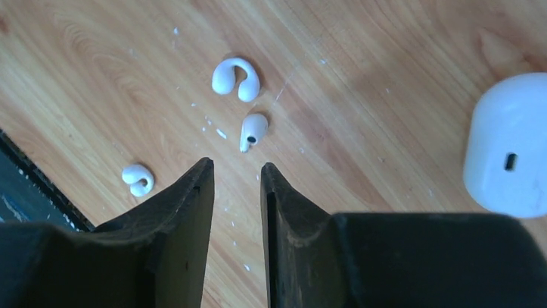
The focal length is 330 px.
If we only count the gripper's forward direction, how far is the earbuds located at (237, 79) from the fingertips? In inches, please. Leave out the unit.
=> 2.4
